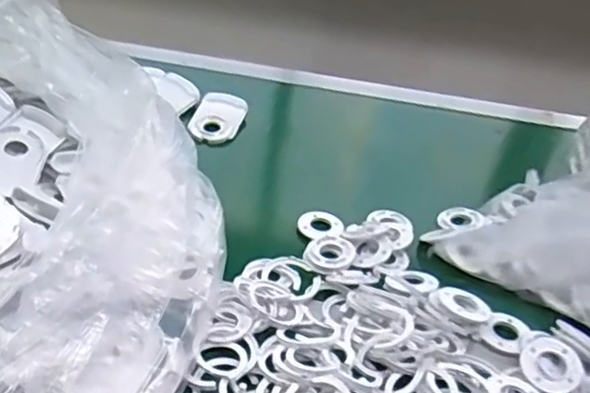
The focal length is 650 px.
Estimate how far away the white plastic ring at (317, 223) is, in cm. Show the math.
Endpoints: (297, 229), (342, 222)
True span ≈ 4.5 cm
Span in the image = sqrt((342 - 297)^2 + (229 - 222)^2) = 46 px
Depth = focal length * true span / span in the image = 650 * 4.5 / 46 = 63.6 cm
